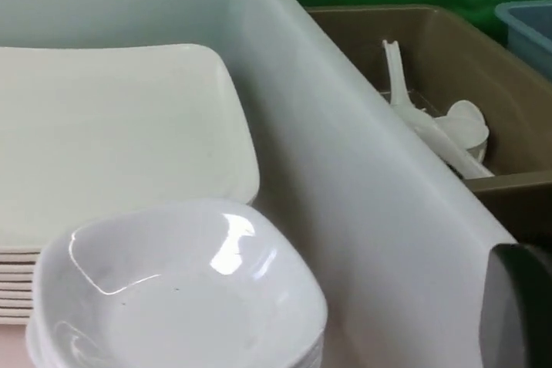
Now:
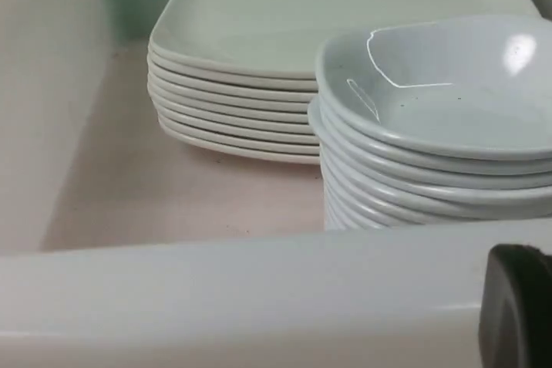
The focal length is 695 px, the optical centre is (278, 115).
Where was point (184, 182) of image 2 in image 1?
out of view
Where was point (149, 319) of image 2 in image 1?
out of view
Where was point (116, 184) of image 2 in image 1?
out of view
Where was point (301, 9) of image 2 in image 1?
[36, 141]
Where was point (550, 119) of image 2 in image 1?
[249, 311]
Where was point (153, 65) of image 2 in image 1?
out of view
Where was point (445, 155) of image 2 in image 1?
out of view
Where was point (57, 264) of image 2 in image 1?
out of view
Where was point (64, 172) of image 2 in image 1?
out of view
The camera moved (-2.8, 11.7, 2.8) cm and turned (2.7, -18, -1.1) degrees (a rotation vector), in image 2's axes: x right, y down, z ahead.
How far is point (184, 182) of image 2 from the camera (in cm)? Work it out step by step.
Same point in image 1: out of view, so can't triangulate
Depth ≈ 43.3 cm
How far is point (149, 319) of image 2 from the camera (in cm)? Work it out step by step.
Same point in image 1: out of view, so can't triangulate
Depth ≈ 15.1 cm
